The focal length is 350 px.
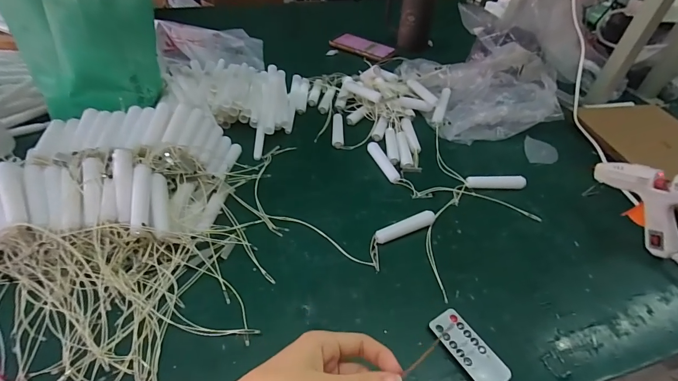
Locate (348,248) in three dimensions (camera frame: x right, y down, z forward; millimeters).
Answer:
(12, 75, 452)

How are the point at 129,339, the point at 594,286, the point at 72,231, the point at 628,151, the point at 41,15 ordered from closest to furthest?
the point at 129,339, the point at 72,231, the point at 594,286, the point at 41,15, the point at 628,151

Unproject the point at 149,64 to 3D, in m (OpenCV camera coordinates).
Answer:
(-0.323, -0.215, 0.593)

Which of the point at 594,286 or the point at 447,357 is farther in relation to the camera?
the point at 594,286

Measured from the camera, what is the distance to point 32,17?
50.6 cm

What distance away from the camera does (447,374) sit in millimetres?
350

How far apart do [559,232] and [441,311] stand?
237 millimetres

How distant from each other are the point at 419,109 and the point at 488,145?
0.496 ft

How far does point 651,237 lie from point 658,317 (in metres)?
0.116

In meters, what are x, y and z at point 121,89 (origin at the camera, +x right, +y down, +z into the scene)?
(-0.353, -0.164, 0.563)

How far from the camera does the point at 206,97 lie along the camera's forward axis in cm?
60.2

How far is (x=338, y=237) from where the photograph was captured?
46.5 centimetres

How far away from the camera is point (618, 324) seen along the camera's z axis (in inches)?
15.60

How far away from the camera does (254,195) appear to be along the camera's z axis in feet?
1.658

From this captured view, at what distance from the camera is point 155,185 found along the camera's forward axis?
0.434 metres

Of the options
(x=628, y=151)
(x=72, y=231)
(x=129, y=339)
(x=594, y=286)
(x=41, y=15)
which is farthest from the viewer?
(x=628, y=151)

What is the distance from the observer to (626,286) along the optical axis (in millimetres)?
442

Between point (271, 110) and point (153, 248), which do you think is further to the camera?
point (271, 110)

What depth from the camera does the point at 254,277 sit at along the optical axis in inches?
16.38

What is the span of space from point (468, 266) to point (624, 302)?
0.611ft

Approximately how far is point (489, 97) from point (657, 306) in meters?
0.416

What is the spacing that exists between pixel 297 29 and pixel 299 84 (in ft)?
1.337
